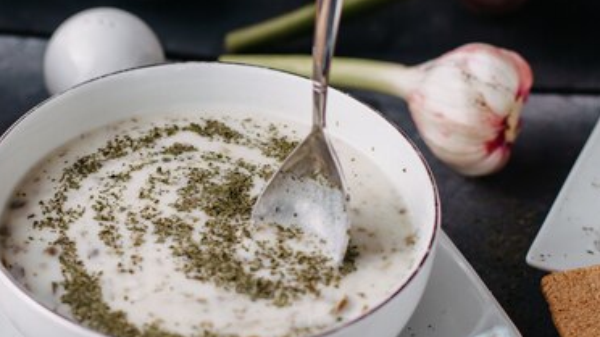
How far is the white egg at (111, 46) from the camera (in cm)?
74.4
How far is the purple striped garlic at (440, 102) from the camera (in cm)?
70.1
